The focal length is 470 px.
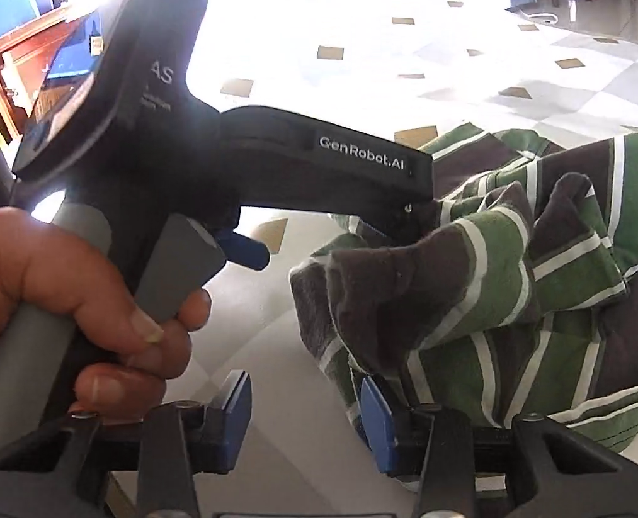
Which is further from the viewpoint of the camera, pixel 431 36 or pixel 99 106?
pixel 431 36

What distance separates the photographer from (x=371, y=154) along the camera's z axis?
0.506 feet

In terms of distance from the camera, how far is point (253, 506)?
18.1 cm

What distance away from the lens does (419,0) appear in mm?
858

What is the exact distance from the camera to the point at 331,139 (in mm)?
145

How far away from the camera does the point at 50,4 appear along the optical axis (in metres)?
0.78

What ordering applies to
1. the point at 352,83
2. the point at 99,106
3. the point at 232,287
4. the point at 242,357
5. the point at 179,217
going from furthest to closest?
the point at 352,83 → the point at 232,287 → the point at 242,357 → the point at 179,217 → the point at 99,106

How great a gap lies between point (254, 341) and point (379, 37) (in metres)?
0.66

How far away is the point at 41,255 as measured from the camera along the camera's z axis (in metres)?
0.10

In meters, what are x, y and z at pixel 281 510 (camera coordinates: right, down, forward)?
(-0.015, 0.106, 0.177)

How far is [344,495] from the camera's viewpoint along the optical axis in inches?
6.96

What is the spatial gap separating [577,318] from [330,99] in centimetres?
48.9

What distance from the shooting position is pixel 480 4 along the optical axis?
0.87 metres

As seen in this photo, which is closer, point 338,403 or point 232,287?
point 338,403

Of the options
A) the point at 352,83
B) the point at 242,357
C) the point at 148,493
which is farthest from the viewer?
the point at 352,83

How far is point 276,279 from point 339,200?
14.3cm

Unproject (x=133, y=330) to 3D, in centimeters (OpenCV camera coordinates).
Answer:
(-4.9, 1.9, 11.6)

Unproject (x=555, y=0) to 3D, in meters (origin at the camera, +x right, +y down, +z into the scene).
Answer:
(1.196, -1.306, 1.881)

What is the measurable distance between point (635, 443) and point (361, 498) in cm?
12.7

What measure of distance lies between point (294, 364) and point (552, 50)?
2.259 feet

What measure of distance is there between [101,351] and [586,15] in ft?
8.13

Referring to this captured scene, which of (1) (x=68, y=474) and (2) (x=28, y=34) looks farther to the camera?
(2) (x=28, y=34)

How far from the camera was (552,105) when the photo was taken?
466 millimetres
